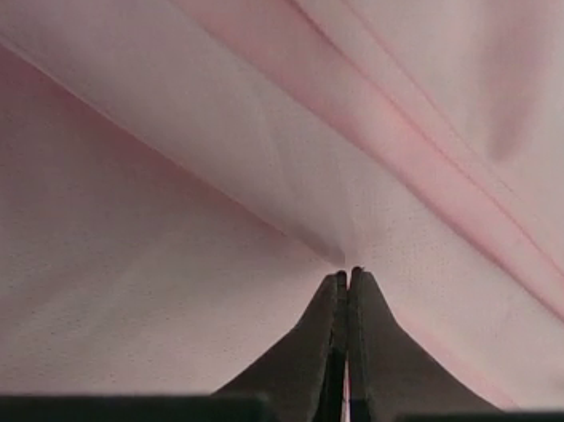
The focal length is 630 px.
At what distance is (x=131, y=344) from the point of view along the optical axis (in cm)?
15.1

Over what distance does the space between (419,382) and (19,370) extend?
9.9cm

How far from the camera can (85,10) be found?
119mm

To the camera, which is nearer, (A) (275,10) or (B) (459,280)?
(A) (275,10)

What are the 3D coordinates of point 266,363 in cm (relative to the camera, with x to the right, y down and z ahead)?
(-0.2, 2.2, 9.0)

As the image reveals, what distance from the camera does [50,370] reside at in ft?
0.480

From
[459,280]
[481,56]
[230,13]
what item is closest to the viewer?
[230,13]

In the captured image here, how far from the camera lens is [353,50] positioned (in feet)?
0.474

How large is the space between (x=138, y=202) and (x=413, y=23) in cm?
7.5

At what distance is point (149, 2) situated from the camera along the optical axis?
12.4 cm

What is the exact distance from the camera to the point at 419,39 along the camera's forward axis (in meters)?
0.148

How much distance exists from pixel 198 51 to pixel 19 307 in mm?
65

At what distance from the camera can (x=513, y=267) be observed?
18.9 centimetres

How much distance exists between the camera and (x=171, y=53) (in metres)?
0.128

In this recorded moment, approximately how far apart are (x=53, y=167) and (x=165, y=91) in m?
0.027

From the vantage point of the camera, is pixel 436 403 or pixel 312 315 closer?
pixel 436 403

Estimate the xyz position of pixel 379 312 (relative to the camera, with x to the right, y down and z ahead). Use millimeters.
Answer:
(18, 18, 111)

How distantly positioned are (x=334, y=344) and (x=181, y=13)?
73mm

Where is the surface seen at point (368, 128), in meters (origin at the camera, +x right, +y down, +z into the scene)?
(0.022, -0.020, 0.154)

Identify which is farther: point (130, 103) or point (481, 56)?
point (481, 56)

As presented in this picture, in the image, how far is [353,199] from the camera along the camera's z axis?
0.156m

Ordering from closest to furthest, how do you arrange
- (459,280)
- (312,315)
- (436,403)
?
(436,403) → (312,315) → (459,280)
